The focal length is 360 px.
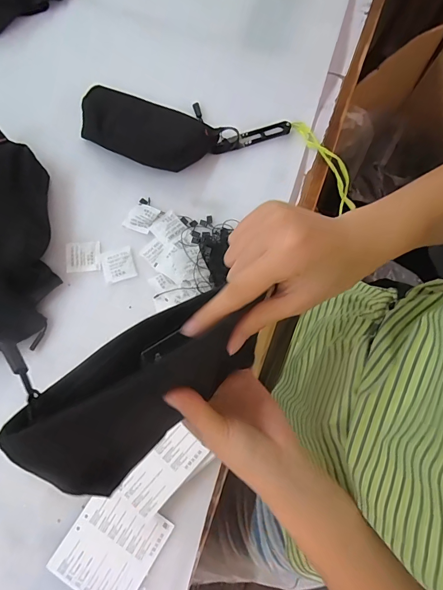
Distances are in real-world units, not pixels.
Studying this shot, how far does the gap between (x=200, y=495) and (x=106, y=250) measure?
306 millimetres

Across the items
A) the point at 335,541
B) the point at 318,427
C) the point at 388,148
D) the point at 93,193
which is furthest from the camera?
the point at 388,148

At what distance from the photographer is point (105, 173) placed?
47.2cm

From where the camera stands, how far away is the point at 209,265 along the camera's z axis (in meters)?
0.444

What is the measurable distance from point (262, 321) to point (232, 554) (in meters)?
0.382

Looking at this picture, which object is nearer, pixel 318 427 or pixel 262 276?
pixel 262 276

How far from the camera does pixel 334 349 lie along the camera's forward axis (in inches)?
15.47

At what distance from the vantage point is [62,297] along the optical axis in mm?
438

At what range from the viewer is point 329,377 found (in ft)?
1.238

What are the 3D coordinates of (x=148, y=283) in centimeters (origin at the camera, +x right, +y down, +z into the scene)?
(-9.1, -1.5, 44.2)

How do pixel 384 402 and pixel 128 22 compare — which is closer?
pixel 384 402

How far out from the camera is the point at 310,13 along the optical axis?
0.554 meters

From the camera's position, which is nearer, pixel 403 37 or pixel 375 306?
pixel 375 306

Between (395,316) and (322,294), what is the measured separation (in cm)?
15.2

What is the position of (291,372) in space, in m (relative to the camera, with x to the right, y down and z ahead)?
(0.085, 0.094, 0.445)

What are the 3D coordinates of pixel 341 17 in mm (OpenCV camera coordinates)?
(183, -424, 558)

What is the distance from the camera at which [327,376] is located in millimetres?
380

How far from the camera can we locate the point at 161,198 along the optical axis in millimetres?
480

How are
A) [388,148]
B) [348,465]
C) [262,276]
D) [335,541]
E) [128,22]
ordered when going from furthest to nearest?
[388,148]
[128,22]
[348,465]
[335,541]
[262,276]

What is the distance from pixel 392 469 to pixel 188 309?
195 millimetres

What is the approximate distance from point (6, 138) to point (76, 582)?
508 millimetres

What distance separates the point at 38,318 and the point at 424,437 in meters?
0.406

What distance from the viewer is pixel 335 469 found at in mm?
311
